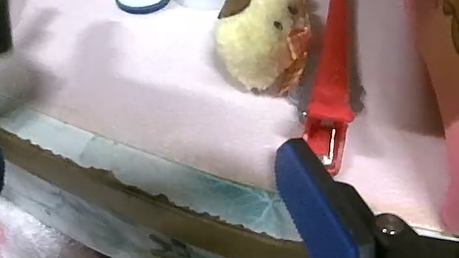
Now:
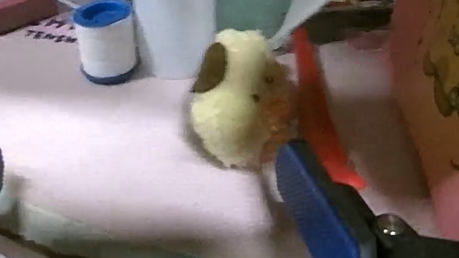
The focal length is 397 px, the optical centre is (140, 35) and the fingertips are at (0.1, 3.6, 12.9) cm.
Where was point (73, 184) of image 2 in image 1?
[101, 104]
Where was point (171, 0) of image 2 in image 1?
out of view
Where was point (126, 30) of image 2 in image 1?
out of view
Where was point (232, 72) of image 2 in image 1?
[257, 0]
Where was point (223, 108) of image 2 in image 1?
[246, 32]
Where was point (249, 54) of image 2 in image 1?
out of view
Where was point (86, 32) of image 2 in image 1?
out of view
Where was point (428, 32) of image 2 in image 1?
out of view
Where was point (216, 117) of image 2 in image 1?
[239, 40]
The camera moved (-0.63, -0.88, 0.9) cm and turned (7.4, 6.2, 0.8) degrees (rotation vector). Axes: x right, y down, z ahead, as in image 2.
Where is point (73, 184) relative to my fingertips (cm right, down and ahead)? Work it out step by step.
Same point in image 1: (101, 104)
Lens distortion: too large to triangulate
Estimated depth ≈ 14.4 cm
Right of the camera ≈ -2.6 cm
Down from the camera ≈ 5.8 cm
From the fingertips = (right, down, depth) − fingertips = (-2.6, 5.8, 14.4) − (0.1, 3.6, 12.9) = (-2.7, 2.2, 1.5) cm
Would the fingertips close on that exact spot? no
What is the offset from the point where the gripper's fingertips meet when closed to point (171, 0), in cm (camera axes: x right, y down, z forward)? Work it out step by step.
Same point in image 1: out of view, so can't triangulate
Estimated depth ≈ 17.6 cm
Right of the camera = (x − centre x) × depth / focal length = (171 − 140) × 17.6 / 397 = 1.4 cm
Down from the camera = (y − centre y) × depth / focal length = (0 − 35) × 17.6 / 397 = -1.6 cm
From the fingertips = (right, down, depth) − fingertips = (1.4, -1.6, 17.6) − (0.1, 3.6, 12.9) = (1.3, -5.2, 4.7) cm
Would the fingertips close on that exact spot? no
